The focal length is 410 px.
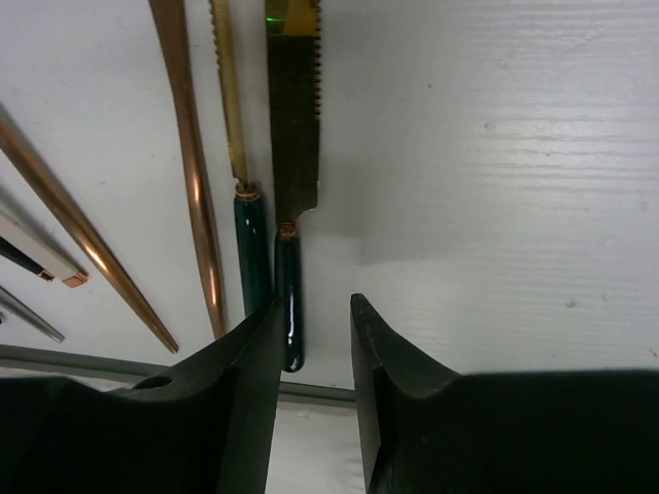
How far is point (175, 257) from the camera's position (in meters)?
0.181

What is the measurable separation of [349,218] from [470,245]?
0.045 m

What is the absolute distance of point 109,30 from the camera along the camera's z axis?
0.409ft

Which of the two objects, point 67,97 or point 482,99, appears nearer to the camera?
point 482,99

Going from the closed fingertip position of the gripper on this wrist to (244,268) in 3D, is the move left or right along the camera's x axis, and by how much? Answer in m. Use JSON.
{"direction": "left", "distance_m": 0.031}

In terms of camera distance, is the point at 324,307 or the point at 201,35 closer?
the point at 201,35

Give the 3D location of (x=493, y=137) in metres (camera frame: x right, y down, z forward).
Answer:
(0.049, -0.034, 0.122)

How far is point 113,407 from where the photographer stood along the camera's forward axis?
41mm

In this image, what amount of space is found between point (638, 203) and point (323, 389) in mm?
166

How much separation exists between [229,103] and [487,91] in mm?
78

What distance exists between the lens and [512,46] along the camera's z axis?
107 millimetres

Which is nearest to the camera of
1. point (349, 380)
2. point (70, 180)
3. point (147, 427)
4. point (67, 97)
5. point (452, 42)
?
point (147, 427)

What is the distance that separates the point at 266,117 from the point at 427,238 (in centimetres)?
7.0

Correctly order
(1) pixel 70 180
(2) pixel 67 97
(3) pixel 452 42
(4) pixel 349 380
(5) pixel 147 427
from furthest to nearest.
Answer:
(4) pixel 349 380 → (1) pixel 70 180 → (2) pixel 67 97 → (3) pixel 452 42 → (5) pixel 147 427

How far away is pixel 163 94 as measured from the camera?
0.134 m

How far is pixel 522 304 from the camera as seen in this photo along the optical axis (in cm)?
15.9

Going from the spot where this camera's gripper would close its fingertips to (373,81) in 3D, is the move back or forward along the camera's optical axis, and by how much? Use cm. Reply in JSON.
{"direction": "back", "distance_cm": 3.0}

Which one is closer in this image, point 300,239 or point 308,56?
point 308,56

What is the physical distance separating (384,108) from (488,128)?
32 mm

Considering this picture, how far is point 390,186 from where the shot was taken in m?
0.139

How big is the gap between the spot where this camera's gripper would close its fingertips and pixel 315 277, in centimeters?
2.4

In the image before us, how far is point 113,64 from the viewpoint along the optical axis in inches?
5.15

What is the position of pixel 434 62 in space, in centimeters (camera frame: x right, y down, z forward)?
(2.9, -5.2, 11.3)

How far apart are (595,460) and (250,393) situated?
0.072 meters

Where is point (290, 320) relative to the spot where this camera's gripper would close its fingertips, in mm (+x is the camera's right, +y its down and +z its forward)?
(-13, 12, 31)

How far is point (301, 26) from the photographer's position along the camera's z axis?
11.3 cm

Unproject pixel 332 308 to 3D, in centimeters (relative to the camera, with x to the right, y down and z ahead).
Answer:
(0.0, 2.6, 18.1)
